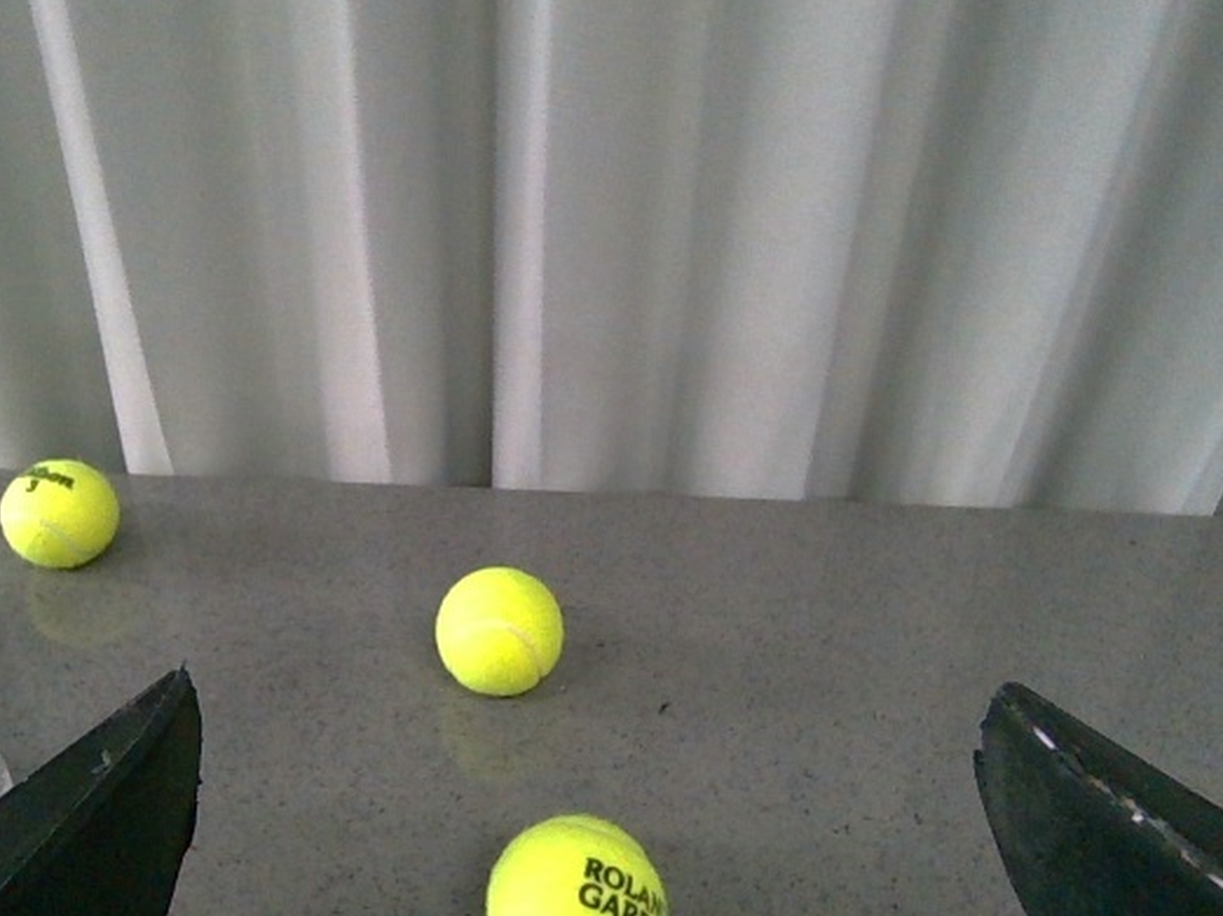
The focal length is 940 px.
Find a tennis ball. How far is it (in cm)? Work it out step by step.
Pixel: (577, 910)
Opposite edges: (488, 913), (666, 913)
Size in pixels = 666 - 488 = 178 px
Actual size ≈ 6.6 cm
Depth = focal length * actual size / size in pixels = 940 * 6.6 / 178 = 34.9 cm
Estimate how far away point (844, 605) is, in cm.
58.5
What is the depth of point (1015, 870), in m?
0.093
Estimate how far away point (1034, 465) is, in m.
0.709
